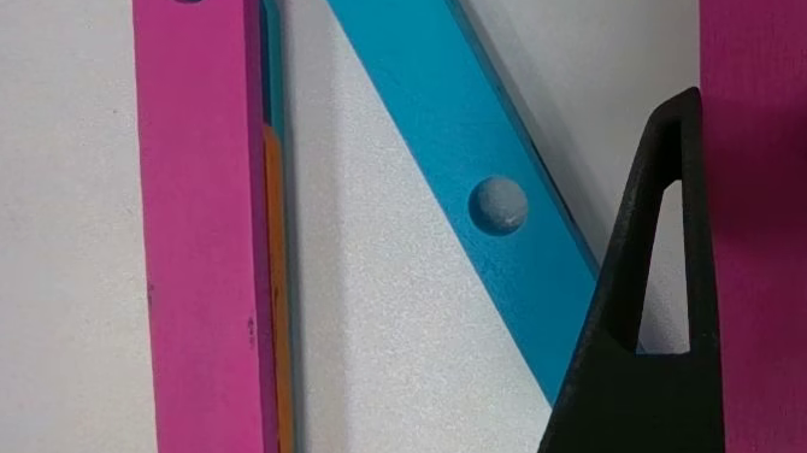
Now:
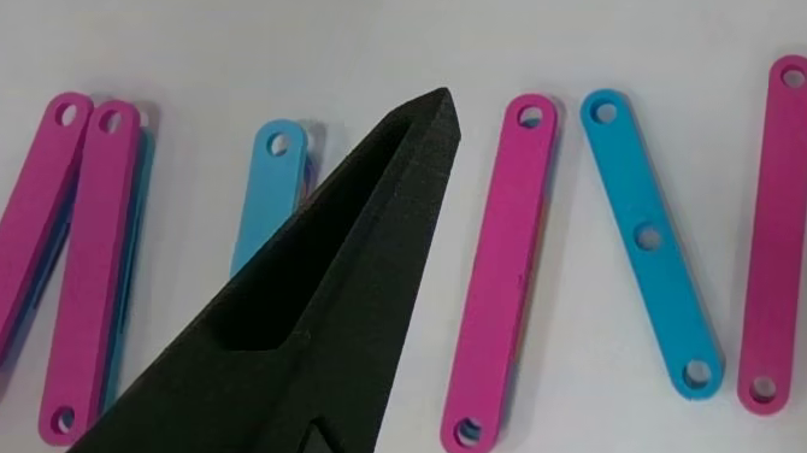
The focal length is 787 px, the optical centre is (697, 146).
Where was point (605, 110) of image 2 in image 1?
out of view
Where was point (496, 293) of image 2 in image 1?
[210, 363]
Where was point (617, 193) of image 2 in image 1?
[416, 122]
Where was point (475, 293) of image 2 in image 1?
[167, 367]
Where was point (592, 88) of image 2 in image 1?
out of view
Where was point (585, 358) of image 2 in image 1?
[425, 441]
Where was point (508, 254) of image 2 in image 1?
[215, 283]
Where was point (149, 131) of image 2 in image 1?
out of view
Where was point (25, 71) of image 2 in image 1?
out of view
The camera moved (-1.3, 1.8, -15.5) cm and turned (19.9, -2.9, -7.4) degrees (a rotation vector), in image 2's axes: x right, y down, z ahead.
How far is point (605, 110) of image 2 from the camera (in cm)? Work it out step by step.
In image 1: out of view, so can't triangulate
Depth by eye: about 29.7 cm
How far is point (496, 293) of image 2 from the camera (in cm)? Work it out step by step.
In image 1: (210, 363)
Lens distortion: small
Without the rotation = (210, 363) rotated by (-19.9, 2.9, 7.4) degrees = (147, 611)
Shift in x = 147 - 496 = -349 px
Pixels from centre = 147 - 697 = -550 px
Depth = (focal length * move right - pixels from centre * move ahead) / shift = (787 * (-1.3) - (-550) * (-15.5)) / (-349) = (-1023.1 - 8525) / (-349) = -9548.1 / (-349) = 27.4 cm
